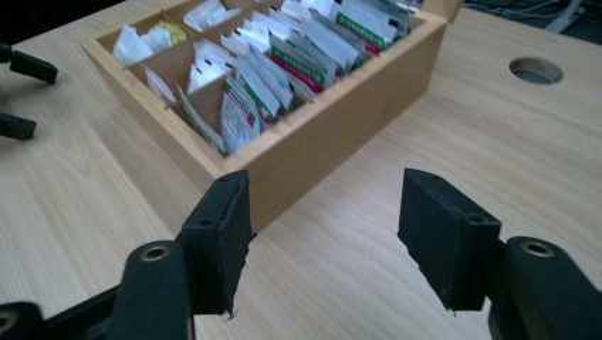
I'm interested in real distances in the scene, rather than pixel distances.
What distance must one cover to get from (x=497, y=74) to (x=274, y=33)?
0.776 feet

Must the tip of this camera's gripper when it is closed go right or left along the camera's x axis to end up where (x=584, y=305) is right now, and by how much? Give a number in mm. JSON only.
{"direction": "right", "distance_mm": 38}

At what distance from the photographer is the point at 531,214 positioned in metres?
0.223

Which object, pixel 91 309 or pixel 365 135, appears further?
pixel 365 135

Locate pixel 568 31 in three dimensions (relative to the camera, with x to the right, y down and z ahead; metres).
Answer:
(1.325, -0.684, 1.518)

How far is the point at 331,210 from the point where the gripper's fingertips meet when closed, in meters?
0.127

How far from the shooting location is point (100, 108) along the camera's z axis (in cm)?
33.2

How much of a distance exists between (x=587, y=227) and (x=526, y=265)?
22.1cm

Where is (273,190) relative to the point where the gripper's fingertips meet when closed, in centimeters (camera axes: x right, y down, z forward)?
(-2.7, 0.8, 9.7)

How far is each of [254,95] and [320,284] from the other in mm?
131

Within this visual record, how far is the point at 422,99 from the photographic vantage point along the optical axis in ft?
1.003

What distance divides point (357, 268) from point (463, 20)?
1.179 feet

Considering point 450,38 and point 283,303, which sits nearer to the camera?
point 283,303

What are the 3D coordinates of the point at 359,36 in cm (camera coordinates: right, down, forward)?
(4.7, -10.6, 24.3)

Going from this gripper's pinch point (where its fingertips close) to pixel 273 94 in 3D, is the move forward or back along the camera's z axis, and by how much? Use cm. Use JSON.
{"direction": "forward", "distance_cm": 7.7}

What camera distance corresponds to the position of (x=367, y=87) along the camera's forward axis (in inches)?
8.70

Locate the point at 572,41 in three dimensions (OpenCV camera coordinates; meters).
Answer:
(0.308, -0.145, 0.347)

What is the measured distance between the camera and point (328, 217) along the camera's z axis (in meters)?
0.232

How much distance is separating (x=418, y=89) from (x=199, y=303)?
0.280 meters

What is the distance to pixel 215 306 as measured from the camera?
7.3cm

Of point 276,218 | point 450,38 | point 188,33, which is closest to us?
point 276,218

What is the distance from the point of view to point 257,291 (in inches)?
7.99

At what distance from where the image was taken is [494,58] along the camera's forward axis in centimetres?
33.8

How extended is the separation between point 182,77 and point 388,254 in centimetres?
22.7

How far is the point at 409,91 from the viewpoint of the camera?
0.922 ft

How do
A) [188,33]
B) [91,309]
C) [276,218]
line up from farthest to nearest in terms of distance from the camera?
1. [188,33]
2. [276,218]
3. [91,309]
